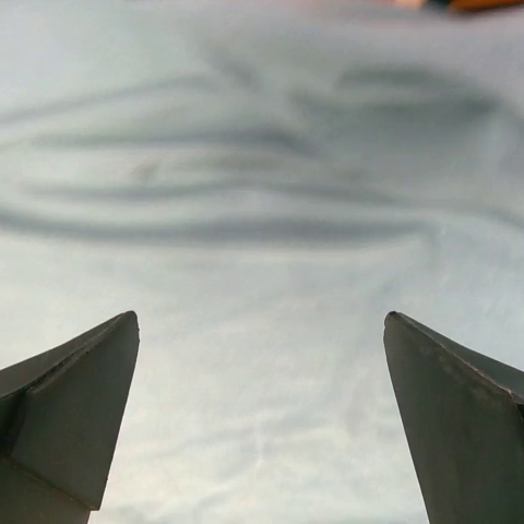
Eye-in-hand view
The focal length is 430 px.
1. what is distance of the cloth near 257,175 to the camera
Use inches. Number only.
7.9
